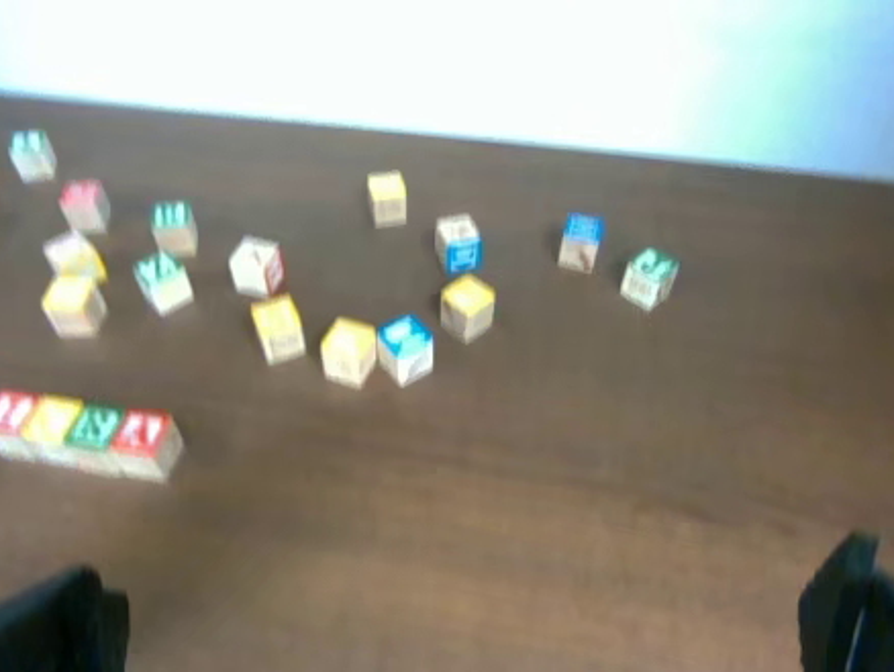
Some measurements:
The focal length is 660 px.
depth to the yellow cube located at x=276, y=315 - 484 mm.
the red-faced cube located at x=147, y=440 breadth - 39 mm.
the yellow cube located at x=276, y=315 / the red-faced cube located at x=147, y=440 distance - 127 mm.
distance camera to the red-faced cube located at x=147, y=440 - 414 mm.
